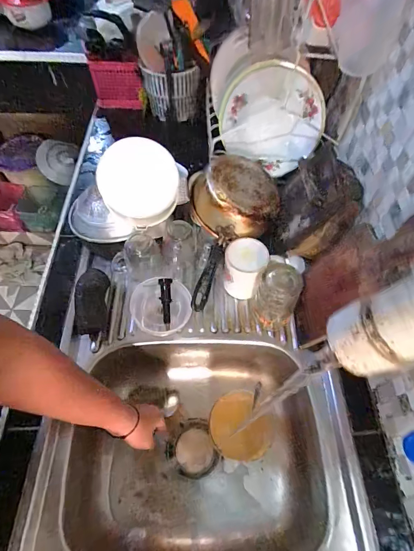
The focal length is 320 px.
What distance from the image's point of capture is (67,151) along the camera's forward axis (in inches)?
53.89

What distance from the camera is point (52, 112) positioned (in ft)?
4.055

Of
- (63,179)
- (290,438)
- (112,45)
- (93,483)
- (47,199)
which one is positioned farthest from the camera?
(47,199)

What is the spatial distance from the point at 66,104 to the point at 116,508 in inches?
50.09

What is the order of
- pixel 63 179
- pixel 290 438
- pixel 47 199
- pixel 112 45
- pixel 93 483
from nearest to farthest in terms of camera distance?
1. pixel 93 483
2. pixel 290 438
3. pixel 112 45
4. pixel 63 179
5. pixel 47 199

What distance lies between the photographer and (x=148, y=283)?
637mm

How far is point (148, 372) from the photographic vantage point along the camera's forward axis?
72.8cm

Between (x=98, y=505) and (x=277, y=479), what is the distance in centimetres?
33.2

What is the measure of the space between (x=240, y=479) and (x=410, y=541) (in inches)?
10.83

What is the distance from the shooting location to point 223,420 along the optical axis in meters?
0.589

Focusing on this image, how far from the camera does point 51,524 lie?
18.26 inches

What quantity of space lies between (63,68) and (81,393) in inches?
41.73

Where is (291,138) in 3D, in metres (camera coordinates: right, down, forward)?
(0.187, -0.304, 0.714)

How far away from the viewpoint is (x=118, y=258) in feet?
2.097

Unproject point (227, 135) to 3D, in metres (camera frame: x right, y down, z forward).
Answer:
(0.045, -0.307, 0.703)

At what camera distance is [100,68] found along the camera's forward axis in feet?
3.040

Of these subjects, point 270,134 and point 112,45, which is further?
point 112,45

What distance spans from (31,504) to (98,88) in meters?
1.081

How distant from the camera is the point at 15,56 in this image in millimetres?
1015

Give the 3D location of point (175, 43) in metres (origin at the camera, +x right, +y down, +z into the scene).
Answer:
(-0.074, -0.543, 0.751)

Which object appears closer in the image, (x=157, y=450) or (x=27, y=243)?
(x=157, y=450)

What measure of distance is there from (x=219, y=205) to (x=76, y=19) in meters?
0.959

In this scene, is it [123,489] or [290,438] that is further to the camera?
[290,438]
